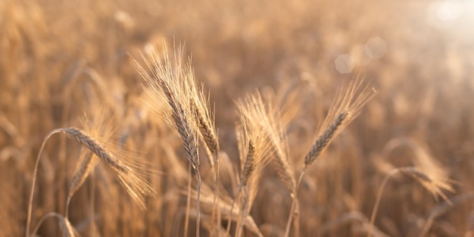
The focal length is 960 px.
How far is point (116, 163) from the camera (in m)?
0.87
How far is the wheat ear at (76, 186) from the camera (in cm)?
93.2
